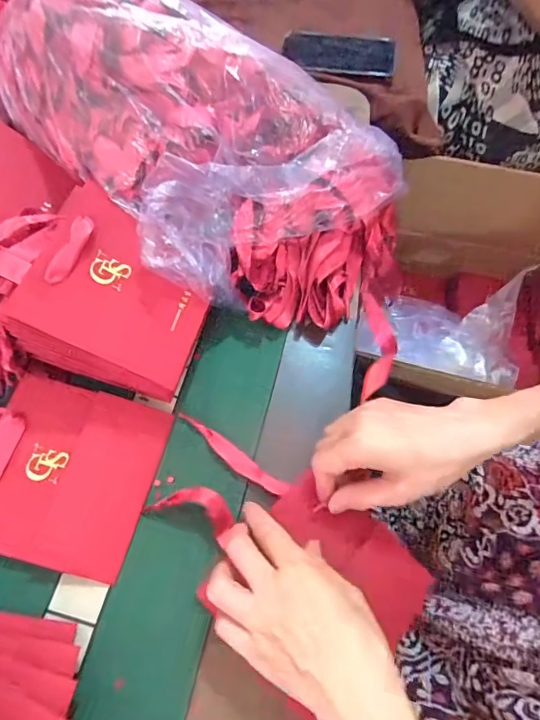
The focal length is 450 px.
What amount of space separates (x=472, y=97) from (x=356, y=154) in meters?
0.50

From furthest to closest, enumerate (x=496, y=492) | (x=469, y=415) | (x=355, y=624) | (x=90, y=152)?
(x=496, y=492)
(x=90, y=152)
(x=469, y=415)
(x=355, y=624)

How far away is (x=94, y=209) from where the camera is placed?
0.38 meters

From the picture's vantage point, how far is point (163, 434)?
0.41 m

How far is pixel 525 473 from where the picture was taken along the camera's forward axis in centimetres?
46.9

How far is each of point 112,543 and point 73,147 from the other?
1.126 ft

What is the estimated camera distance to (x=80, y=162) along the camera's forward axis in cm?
39.7

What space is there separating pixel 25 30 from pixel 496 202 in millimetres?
683

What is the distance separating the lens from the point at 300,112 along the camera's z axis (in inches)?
15.40

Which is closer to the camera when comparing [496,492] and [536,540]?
[536,540]

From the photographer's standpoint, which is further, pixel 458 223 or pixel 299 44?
pixel 458 223

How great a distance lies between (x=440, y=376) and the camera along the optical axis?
53.2 cm

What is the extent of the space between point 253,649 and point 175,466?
0.503 ft

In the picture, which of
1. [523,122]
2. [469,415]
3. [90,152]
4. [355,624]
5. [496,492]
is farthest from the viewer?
[523,122]

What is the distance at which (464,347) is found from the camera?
24.69 inches

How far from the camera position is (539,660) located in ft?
1.16

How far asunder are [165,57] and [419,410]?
0.37m

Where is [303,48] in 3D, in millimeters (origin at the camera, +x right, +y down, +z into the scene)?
(45, -418, 577)

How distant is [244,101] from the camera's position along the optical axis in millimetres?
390

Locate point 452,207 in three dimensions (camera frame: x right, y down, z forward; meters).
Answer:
(0.304, -0.259, 0.743)

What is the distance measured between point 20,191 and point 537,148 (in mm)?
822

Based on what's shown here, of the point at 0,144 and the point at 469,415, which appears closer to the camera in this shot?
the point at 469,415

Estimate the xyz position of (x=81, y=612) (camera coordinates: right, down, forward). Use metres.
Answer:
(-0.144, 0.191, 0.357)
